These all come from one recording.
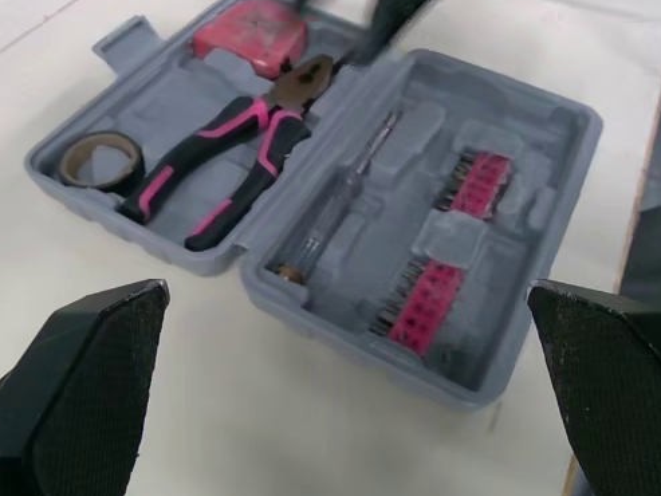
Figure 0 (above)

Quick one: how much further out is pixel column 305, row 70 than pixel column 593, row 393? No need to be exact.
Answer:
9 inches.
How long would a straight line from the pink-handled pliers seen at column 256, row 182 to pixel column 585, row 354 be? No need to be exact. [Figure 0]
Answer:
8 inches.
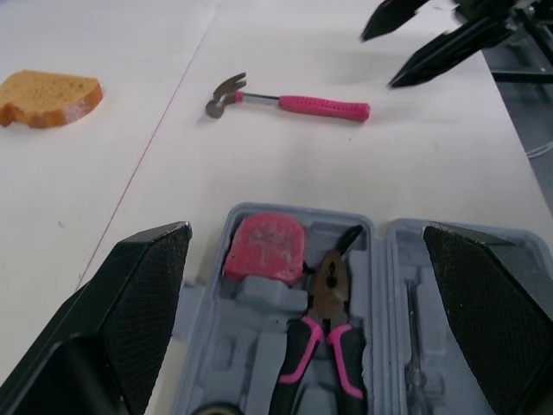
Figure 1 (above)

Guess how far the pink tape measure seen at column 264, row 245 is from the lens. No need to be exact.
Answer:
10 inches.
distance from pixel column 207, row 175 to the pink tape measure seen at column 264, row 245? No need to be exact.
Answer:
4 inches.
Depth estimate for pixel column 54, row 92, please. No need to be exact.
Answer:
16 inches.
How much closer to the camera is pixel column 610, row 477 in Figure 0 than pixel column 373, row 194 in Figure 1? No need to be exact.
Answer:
9 inches.
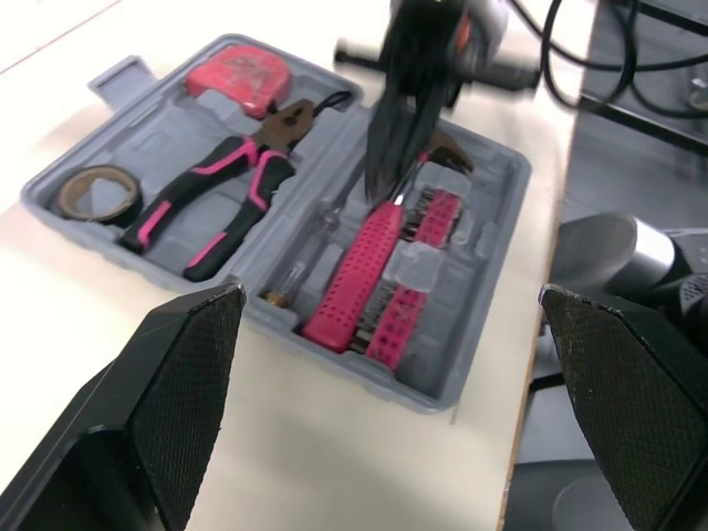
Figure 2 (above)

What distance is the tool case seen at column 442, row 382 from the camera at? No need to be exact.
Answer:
8 inches.
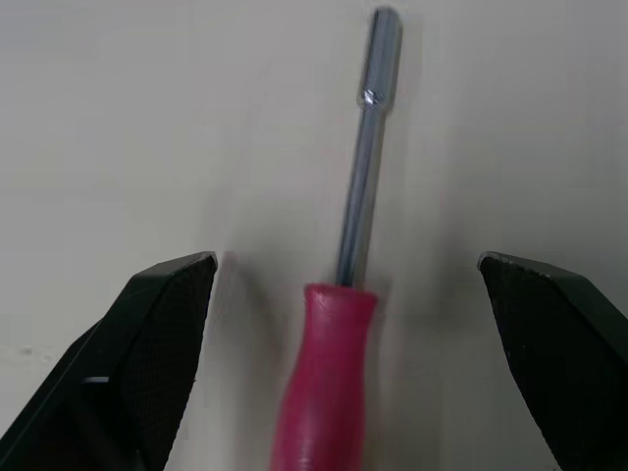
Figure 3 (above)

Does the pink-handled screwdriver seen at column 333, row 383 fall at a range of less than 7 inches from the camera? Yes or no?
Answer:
Yes.
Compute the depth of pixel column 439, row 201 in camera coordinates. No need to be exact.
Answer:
4 inches.
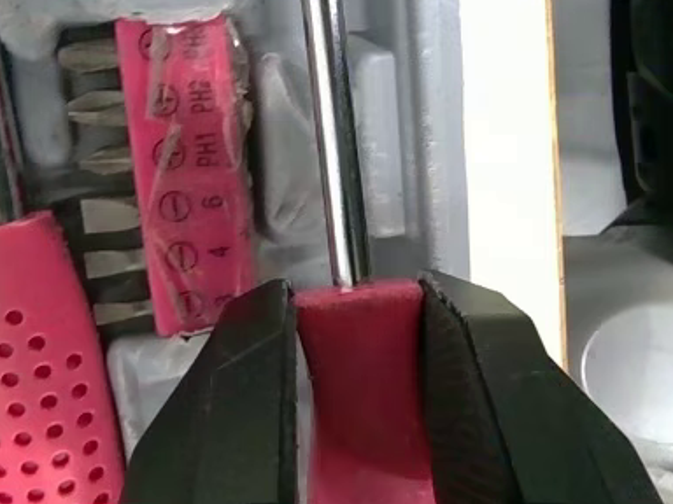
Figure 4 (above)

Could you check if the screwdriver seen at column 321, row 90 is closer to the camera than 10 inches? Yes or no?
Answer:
Yes.
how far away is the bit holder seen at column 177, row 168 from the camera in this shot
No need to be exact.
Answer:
4 inches.
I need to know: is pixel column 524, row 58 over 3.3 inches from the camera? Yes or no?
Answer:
Yes.
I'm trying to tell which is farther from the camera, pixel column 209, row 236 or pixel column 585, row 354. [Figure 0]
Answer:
Pixel column 209, row 236.
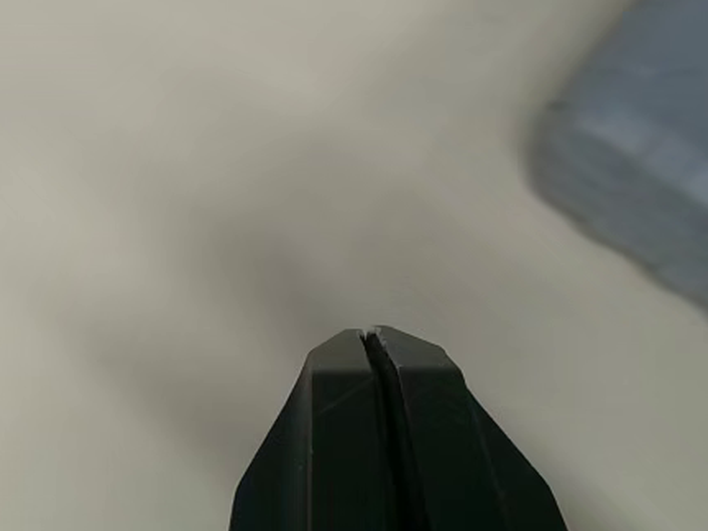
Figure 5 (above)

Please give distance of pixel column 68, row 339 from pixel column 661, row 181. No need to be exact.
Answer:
7 inches.
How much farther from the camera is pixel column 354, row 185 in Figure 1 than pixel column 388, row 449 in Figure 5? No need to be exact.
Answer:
10 inches.
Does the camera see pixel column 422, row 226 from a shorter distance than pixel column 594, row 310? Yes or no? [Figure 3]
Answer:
No.
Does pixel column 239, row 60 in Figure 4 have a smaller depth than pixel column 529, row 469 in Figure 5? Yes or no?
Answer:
No.
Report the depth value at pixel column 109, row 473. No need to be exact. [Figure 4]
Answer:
4 inches.
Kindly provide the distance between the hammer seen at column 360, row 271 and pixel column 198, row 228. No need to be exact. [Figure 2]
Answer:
4 inches.
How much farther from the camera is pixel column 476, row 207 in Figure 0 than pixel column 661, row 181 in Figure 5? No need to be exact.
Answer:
3 inches.
